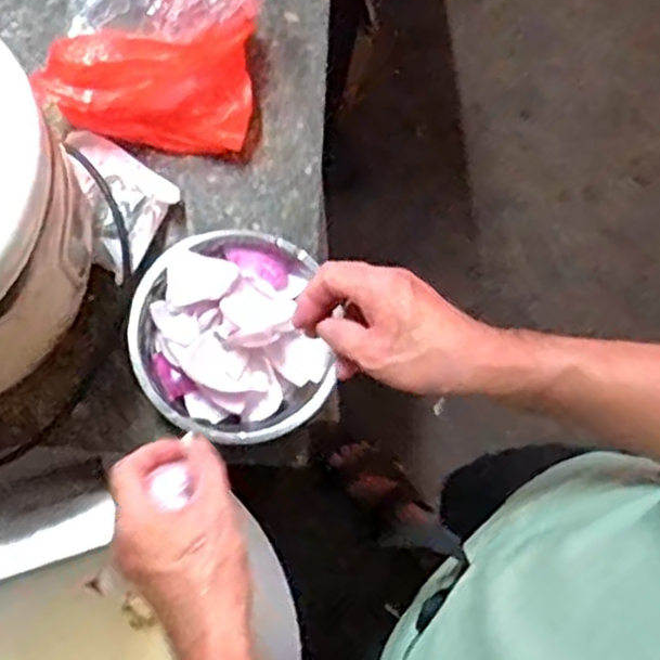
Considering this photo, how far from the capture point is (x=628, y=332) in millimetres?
1640

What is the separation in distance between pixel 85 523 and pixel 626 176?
138.2 centimetres

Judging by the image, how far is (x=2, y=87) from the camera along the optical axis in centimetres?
44.7

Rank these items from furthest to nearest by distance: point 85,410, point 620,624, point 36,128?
point 85,410
point 36,128
point 620,624

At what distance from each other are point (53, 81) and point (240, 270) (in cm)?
21.9

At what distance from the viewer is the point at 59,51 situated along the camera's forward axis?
2.026 feet

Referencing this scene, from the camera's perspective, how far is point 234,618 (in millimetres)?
457

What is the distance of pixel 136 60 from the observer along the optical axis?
59.8cm

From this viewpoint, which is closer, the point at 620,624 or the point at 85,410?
the point at 620,624

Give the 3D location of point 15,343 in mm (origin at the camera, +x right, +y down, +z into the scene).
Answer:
(-214, 8, 521)

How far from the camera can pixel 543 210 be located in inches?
63.97

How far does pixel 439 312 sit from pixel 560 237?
1.186 m

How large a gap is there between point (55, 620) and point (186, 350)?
0.859ft

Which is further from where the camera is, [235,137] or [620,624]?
[235,137]

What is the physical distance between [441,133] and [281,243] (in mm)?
1136

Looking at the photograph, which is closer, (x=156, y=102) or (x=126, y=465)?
(x=126, y=465)

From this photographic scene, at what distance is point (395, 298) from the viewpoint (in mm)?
501

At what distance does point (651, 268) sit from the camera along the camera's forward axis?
5.316ft

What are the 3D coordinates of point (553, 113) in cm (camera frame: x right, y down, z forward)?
(45.6, -45.6, 169.5)

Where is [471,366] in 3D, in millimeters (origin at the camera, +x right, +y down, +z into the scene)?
(80, 20, 483)

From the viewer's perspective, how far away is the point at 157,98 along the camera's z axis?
25.52 inches

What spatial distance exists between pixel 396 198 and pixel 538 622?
4.328 ft

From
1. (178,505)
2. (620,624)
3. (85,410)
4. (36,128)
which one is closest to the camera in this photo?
(620,624)
